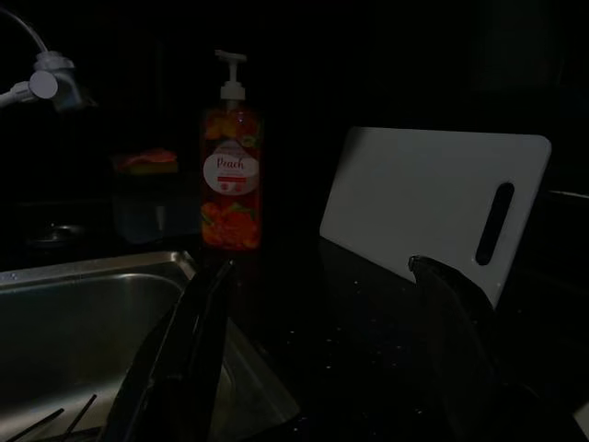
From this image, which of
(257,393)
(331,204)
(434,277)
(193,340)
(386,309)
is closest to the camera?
(193,340)

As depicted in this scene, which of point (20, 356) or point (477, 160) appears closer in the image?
point (477, 160)

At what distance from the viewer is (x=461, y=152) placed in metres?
0.46

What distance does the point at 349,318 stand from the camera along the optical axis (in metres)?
0.39

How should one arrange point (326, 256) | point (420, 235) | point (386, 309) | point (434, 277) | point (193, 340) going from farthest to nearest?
point (326, 256) → point (420, 235) → point (386, 309) → point (434, 277) → point (193, 340)

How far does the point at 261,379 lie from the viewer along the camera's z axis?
0.32m

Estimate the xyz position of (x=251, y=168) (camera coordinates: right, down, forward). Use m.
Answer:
(-0.057, -0.060, 0.522)

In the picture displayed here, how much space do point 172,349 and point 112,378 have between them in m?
0.59

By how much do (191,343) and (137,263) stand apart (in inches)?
20.99

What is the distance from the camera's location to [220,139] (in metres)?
0.51

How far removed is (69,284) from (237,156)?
0.29 meters

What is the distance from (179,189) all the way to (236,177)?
4.70 inches

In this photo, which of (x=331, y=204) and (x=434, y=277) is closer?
(x=434, y=277)

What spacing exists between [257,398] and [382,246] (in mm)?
290

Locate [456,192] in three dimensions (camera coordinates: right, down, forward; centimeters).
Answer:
(20.1, -2.1, 45.2)

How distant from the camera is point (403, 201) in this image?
0.51m

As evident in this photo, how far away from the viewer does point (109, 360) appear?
0.55 metres

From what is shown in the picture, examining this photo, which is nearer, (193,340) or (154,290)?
(193,340)

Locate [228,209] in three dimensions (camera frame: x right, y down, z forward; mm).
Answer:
(-91, -2, 534)

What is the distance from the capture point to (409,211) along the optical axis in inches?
19.78

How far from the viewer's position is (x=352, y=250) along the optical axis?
573mm

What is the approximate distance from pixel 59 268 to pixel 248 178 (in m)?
0.29

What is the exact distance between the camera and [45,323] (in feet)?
1.66
